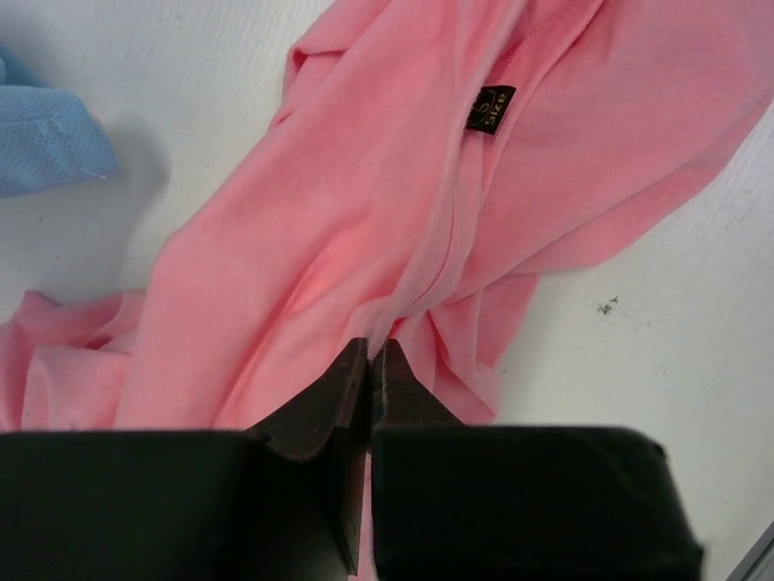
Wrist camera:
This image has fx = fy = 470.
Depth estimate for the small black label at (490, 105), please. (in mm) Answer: Maybe 172 millimetres.
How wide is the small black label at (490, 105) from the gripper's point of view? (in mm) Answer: Just about 11 millimetres.
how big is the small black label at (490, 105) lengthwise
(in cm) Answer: That's around 1.7 centimetres.
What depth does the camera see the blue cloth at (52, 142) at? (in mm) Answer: Around 163 millimetres.
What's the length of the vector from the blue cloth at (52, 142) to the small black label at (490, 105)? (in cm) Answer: They're about 15.5 centimetres apart.
